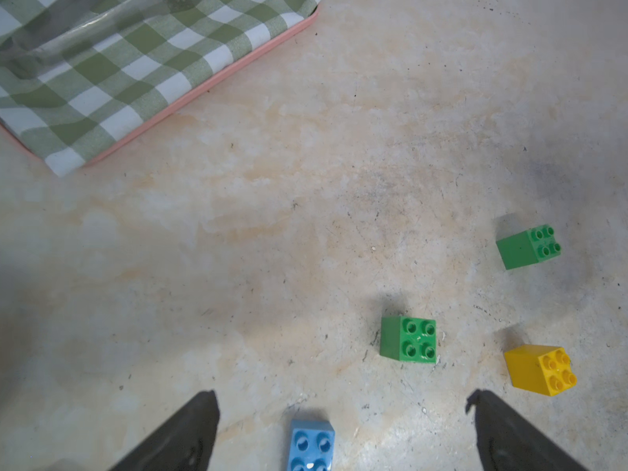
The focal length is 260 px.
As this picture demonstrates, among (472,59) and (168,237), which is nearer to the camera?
(168,237)

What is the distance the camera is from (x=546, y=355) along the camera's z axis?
8.30 inches

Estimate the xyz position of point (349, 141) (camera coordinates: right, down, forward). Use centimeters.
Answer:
(3.8, -9.0, 27.5)

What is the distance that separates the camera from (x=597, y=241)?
0.986 feet

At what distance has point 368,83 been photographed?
0.985 ft

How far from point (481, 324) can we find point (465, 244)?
77mm

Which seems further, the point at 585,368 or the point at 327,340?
the point at 585,368

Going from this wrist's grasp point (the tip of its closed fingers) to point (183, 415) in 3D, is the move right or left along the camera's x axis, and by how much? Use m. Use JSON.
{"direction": "left", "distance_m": 0.047}

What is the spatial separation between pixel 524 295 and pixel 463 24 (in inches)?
13.60

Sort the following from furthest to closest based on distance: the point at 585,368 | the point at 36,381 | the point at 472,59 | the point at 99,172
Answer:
the point at 472,59, the point at 585,368, the point at 99,172, the point at 36,381

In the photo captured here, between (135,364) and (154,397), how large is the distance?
26 mm

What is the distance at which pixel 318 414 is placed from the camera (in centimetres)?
20.4

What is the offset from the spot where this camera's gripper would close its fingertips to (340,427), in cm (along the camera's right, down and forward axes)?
(1.3, 9.0, 11.2)

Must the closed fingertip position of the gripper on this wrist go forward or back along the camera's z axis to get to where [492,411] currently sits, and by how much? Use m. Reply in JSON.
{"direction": "back", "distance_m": 0.018}

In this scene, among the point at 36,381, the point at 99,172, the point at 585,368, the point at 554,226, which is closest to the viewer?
the point at 36,381

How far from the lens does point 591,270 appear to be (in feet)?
0.941

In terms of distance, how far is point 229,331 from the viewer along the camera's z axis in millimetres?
211

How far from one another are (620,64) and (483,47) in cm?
28.7

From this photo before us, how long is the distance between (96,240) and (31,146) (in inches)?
2.64

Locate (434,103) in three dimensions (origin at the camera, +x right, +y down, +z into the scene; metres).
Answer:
(0.145, -0.148, 0.311)

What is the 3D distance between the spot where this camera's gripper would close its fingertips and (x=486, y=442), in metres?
0.049

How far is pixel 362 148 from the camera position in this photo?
27.6cm

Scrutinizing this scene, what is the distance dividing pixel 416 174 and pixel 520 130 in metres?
0.177

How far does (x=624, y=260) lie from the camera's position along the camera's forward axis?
301mm

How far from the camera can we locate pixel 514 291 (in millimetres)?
262

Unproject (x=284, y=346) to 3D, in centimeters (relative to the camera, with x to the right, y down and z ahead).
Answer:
(-2.3, 8.5, 21.4)

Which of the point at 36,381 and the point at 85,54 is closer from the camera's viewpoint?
the point at 36,381
